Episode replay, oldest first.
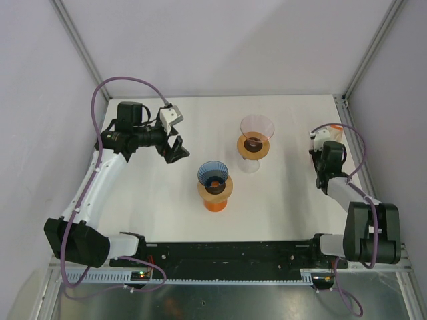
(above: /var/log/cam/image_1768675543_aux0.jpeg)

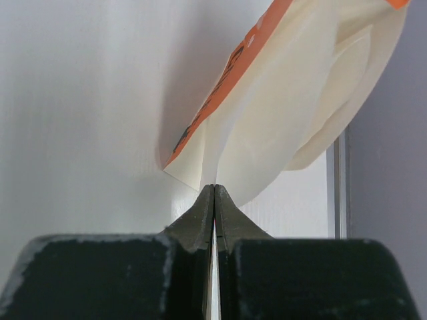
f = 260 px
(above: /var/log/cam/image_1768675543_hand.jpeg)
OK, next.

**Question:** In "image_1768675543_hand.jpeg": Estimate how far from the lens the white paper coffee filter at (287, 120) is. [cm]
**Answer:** 15.6 centimeters

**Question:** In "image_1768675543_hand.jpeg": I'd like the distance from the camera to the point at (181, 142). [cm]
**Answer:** 19.9 centimeters

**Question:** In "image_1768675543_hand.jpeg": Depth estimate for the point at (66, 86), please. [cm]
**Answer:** 18.4 centimeters

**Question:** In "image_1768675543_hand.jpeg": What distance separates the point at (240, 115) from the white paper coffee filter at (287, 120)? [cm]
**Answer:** 2.9 centimeters

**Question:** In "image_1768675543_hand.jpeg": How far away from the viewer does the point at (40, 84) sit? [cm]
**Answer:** 17.8 centimeters

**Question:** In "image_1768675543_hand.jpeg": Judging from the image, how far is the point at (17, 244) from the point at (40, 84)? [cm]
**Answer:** 10.8 centimeters

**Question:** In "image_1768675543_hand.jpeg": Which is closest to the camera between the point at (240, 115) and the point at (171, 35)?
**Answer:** The point at (240, 115)

